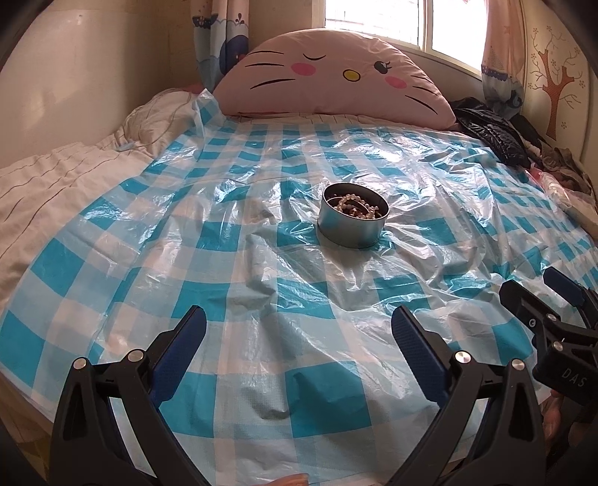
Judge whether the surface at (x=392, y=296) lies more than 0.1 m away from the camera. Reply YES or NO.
YES

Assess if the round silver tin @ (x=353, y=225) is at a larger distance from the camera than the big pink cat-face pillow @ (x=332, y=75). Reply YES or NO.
NO

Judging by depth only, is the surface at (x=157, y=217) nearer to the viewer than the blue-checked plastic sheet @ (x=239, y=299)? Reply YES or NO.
NO

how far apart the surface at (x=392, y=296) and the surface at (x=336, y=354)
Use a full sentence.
distance from the surface at (x=392, y=296) to the surface at (x=336, y=354) is roughly 10.9 cm

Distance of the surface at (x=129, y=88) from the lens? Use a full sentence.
Measured from the camera, the surface at (x=129, y=88) is 59.3 cm away.

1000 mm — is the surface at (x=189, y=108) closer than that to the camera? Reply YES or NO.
YES

